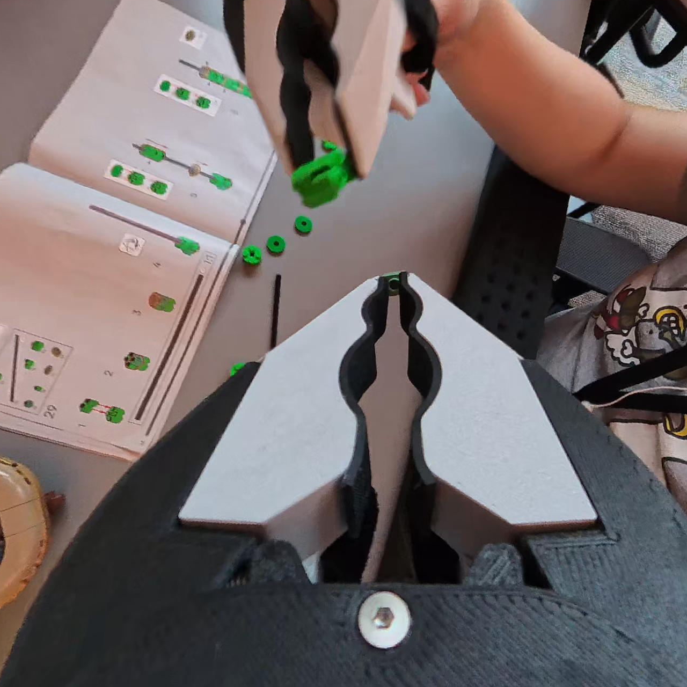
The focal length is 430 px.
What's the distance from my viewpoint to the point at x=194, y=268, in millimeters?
Around 378 mm.
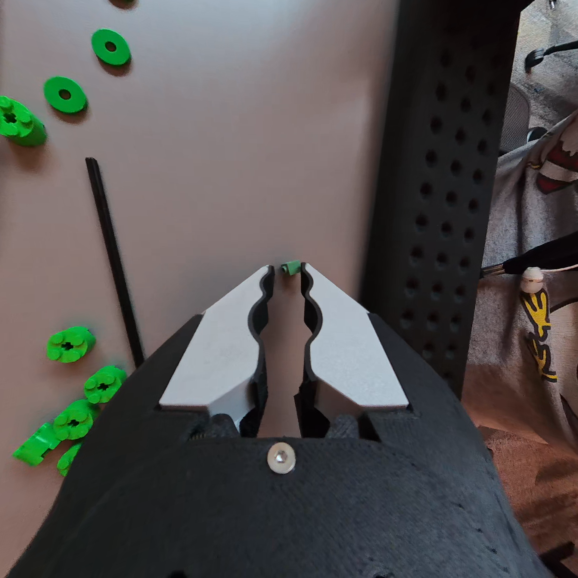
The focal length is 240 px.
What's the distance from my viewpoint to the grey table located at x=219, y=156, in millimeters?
Around 141 mm.
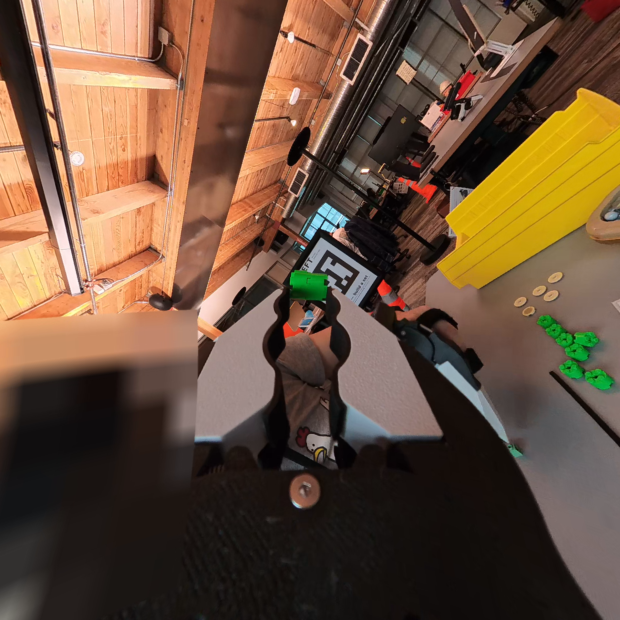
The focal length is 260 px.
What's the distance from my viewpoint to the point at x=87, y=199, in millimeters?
Around 2742 mm.
